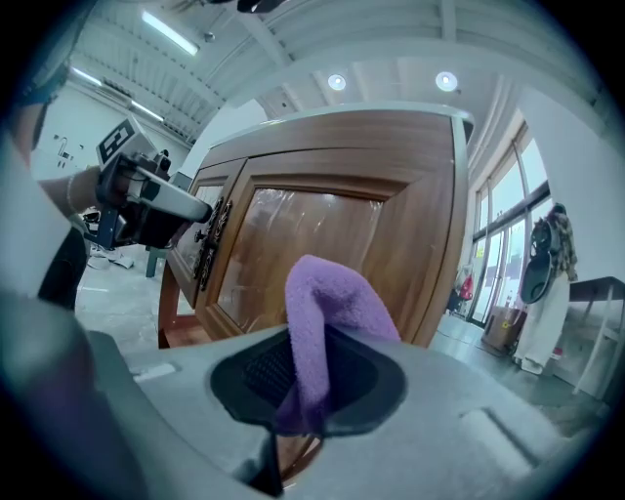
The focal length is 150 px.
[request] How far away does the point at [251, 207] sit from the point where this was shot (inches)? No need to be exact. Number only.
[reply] 7
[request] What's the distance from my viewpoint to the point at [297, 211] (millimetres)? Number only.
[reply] 151
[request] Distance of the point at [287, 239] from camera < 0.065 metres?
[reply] No.
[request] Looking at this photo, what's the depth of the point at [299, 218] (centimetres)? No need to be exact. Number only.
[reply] 15
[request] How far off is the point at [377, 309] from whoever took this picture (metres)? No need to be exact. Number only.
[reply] 0.09
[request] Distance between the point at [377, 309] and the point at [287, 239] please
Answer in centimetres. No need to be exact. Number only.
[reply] 10
